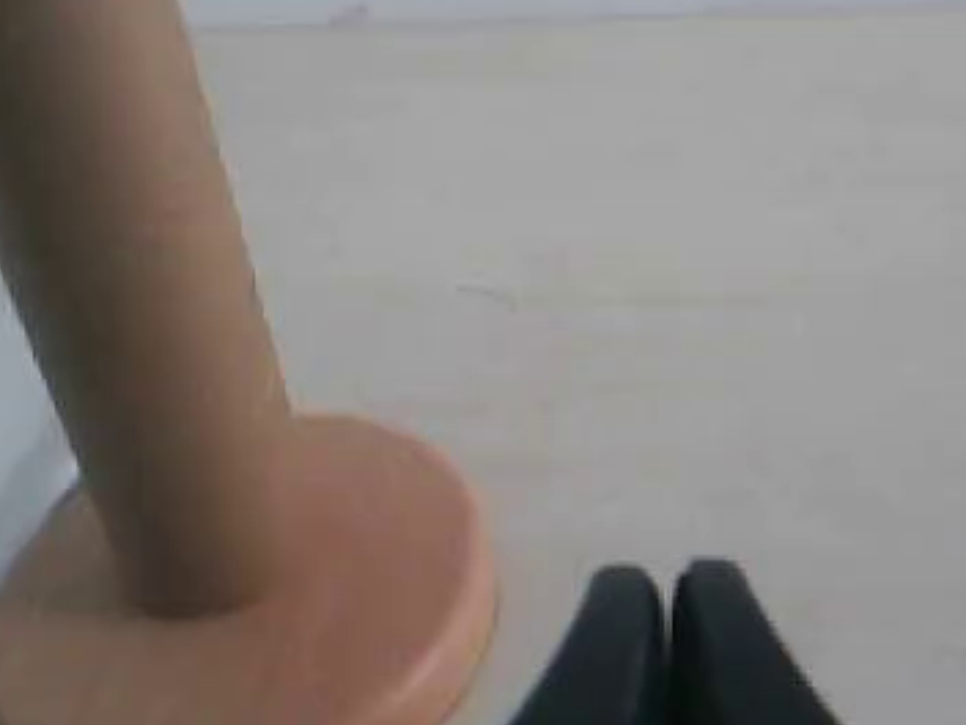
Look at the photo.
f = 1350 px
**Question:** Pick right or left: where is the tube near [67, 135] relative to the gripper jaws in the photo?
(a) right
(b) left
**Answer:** b

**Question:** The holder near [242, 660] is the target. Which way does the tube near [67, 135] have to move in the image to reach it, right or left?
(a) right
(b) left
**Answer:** a

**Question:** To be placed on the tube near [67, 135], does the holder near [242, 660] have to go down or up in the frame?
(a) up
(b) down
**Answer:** a

